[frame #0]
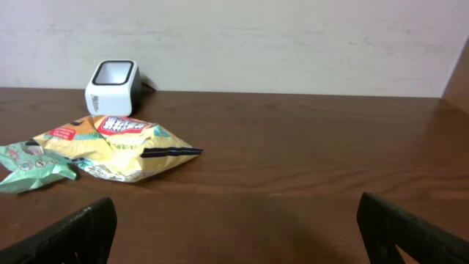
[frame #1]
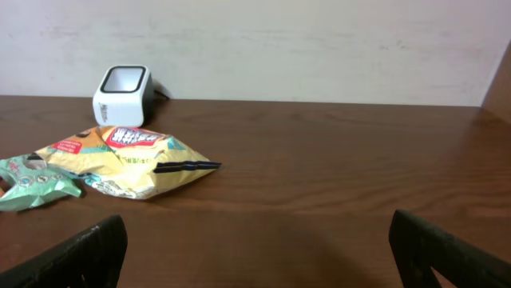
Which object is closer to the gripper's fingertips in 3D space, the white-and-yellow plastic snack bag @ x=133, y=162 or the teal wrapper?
The white-and-yellow plastic snack bag.
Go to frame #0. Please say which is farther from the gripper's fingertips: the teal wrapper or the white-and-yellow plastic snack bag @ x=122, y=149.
The teal wrapper.
